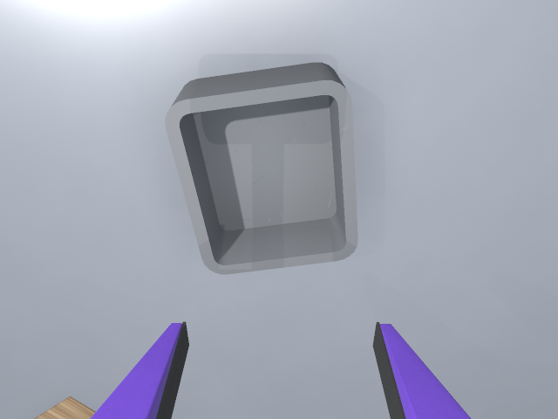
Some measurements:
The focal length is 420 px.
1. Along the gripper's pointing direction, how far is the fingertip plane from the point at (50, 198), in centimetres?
About 13.4 centimetres
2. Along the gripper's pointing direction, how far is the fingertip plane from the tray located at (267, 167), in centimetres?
About 13.6 centimetres
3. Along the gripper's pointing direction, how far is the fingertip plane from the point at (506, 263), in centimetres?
About 14.6 centimetres
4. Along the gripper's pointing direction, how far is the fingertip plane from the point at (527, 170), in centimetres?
About 14.5 centimetres
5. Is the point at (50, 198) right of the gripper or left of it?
Left
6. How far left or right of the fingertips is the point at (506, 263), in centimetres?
Right: 15.8 centimetres
